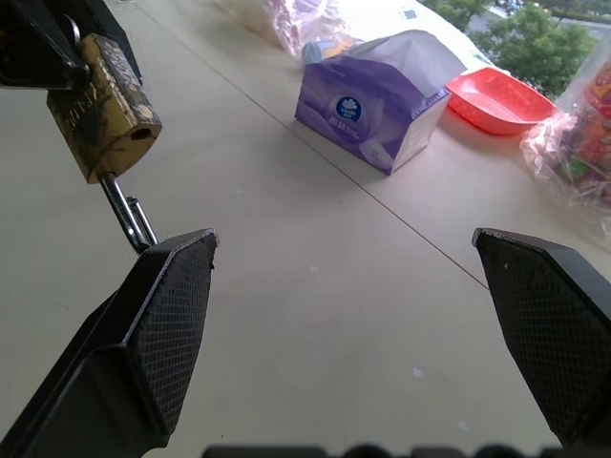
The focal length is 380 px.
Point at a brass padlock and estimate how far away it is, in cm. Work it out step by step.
Pixel: (109, 124)
Opposite edges: (60, 128), (139, 86)
Apparent span = √((139 − 60)² + (128 − 86)²) = 89 px
Actual span ≈ 2.4 cm
Distance = focal length × actual span ÷ apparent span = 380 × 2.4 ÷ 89 = 10.2 cm
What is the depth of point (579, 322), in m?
0.063
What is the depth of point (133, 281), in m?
0.069
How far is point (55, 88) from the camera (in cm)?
9.6
